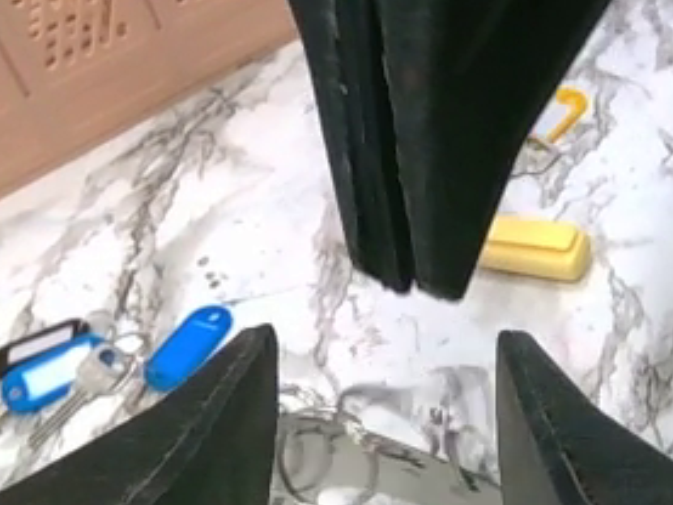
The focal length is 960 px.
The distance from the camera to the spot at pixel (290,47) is 59 centimetres.
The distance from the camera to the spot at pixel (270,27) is 58 centimetres.
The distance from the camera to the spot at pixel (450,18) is 13 centimetres.
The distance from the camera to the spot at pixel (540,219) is 42 centimetres.
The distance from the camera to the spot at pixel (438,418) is 36 centimetres.
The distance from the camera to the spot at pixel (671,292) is 37 centimetres.
